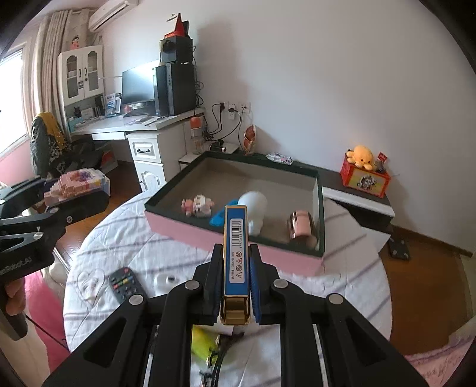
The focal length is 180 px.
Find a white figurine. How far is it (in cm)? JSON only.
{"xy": [255, 202], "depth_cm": 26.7}
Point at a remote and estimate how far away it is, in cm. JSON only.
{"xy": [124, 284], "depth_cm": 20.6}
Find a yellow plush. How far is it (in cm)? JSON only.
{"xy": [361, 156], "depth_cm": 88.8}
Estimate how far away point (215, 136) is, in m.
1.374
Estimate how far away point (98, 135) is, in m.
1.107
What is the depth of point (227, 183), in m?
0.420
